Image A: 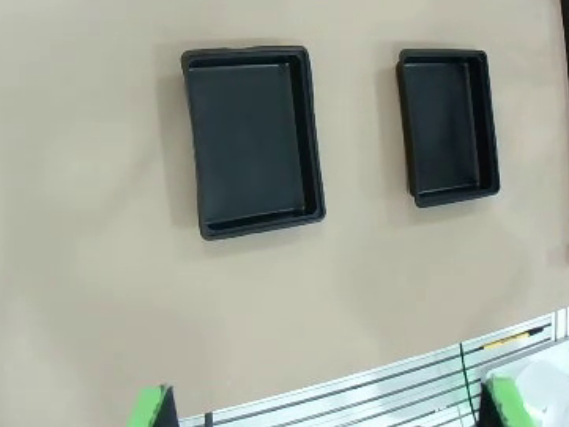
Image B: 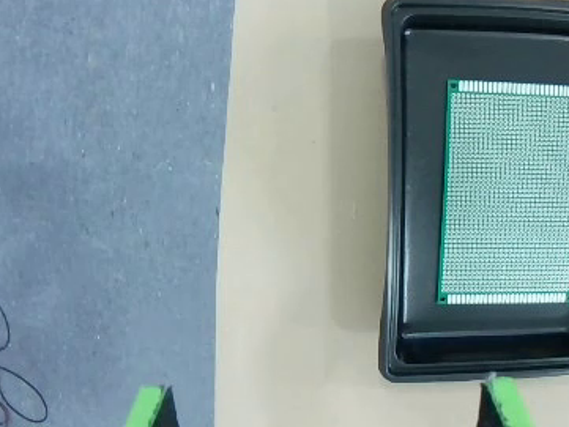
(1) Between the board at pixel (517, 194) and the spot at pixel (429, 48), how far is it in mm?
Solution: approx. 89 millimetres
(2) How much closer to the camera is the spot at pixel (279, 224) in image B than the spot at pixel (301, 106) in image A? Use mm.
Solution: 310 millimetres
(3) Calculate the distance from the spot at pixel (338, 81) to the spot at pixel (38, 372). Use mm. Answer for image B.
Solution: approx. 1416 millimetres
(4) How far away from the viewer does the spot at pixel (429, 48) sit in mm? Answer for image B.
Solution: approx. 264 millimetres
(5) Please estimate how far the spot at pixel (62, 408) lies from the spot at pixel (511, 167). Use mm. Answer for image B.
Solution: approx. 1475 millimetres
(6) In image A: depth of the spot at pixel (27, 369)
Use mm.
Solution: approx. 533 millimetres
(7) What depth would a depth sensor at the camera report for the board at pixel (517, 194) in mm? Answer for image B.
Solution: approx. 278 millimetres
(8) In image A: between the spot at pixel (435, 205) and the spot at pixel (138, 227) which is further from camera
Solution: the spot at pixel (435, 205)
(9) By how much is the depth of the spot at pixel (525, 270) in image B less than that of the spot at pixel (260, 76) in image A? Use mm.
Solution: 317 millimetres
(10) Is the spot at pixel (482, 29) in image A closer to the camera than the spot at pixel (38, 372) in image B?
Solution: yes
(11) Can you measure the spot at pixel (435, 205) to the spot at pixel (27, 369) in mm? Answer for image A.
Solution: approx. 519 millimetres
